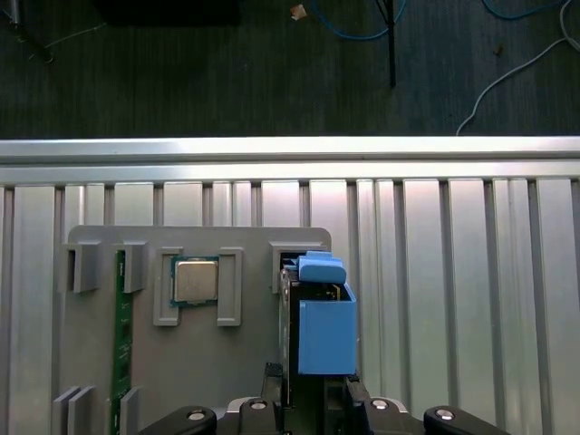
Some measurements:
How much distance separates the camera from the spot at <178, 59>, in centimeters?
roughly 112.0 centimeters
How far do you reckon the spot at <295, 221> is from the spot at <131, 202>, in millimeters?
roughly 132 millimeters
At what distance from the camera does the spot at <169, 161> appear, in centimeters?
roughly 29.4 centimeters
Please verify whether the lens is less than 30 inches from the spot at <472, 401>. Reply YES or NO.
YES
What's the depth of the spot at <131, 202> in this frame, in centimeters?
roughly 28.6 centimeters
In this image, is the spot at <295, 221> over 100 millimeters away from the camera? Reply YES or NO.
YES
